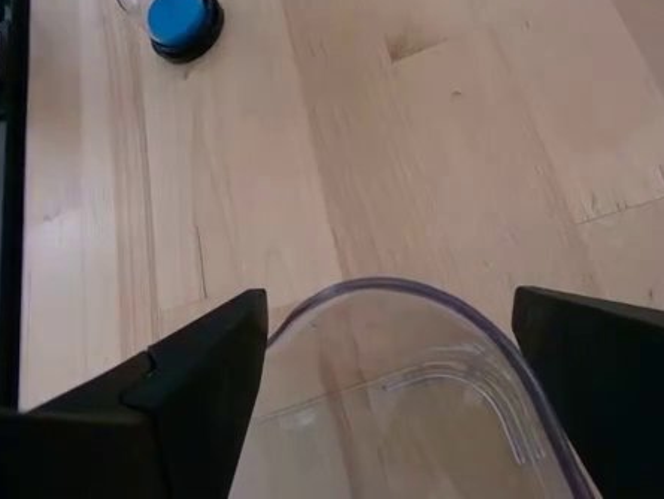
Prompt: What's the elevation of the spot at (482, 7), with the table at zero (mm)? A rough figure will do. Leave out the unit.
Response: 0

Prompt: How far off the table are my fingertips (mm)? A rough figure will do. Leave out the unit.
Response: 86

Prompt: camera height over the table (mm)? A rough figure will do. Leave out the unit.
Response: 194

